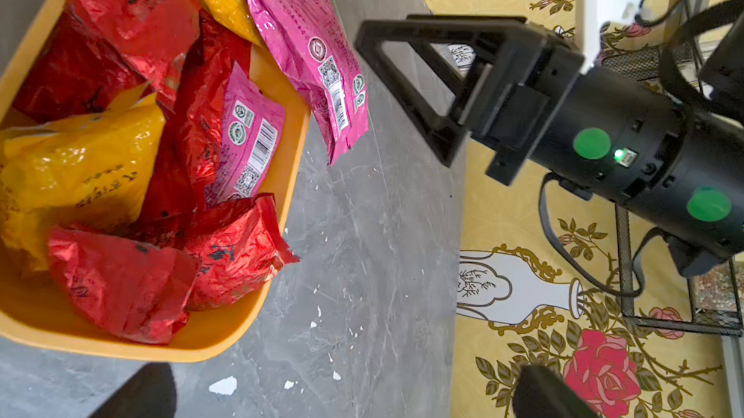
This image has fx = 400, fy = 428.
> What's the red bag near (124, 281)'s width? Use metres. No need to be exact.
0.05 m
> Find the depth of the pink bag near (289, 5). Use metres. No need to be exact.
0.25 m
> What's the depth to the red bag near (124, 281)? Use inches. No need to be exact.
6 in
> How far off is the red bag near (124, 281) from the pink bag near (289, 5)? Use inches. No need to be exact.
7 in
